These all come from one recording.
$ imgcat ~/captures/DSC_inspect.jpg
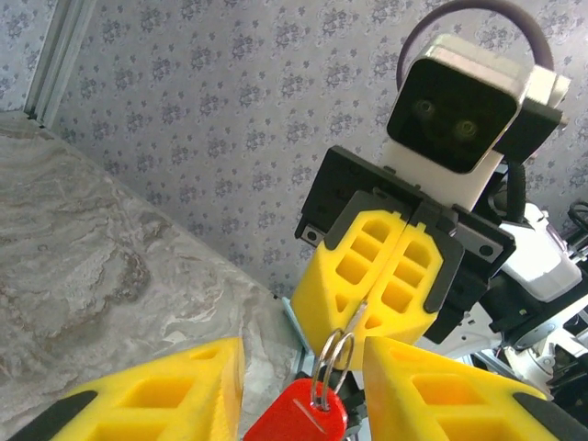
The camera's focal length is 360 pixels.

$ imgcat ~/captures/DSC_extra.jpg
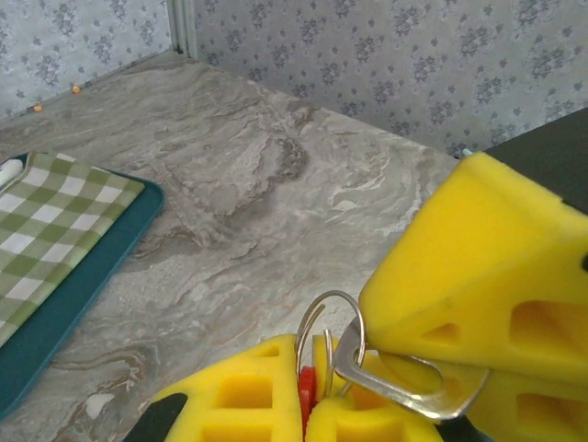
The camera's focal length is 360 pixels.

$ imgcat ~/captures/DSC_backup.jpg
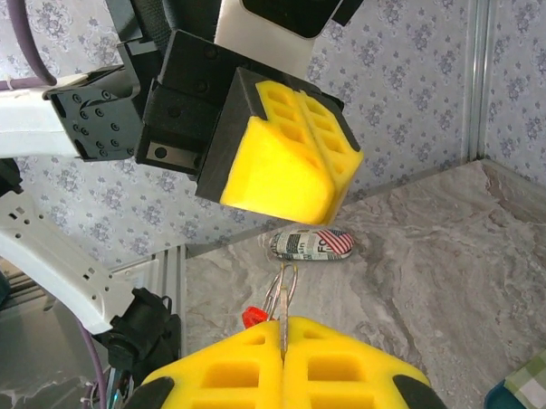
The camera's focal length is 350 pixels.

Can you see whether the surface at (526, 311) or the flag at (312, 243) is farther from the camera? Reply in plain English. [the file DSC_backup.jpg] Out of the surface at (526, 311) and the flag at (312, 243), the one further from the camera is the flag at (312, 243).
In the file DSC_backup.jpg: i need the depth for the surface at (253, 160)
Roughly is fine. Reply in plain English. The distance from the camera to the surface at (253, 160) comes out to 120 mm.
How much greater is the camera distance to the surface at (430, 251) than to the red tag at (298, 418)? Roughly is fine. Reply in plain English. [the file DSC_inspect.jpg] The depth of the surface at (430, 251) minus the depth of the red tag at (298, 418) comes out to 29 mm.
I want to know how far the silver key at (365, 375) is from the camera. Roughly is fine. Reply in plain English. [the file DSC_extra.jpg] The silver key at (365, 375) sits 67 mm from the camera.
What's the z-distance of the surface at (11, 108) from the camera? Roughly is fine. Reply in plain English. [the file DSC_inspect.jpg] From where the picture was taken, the surface at (11, 108) is about 726 mm away.
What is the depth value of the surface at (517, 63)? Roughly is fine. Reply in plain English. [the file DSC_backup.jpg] The z-distance from the camera to the surface at (517, 63) is 667 mm.
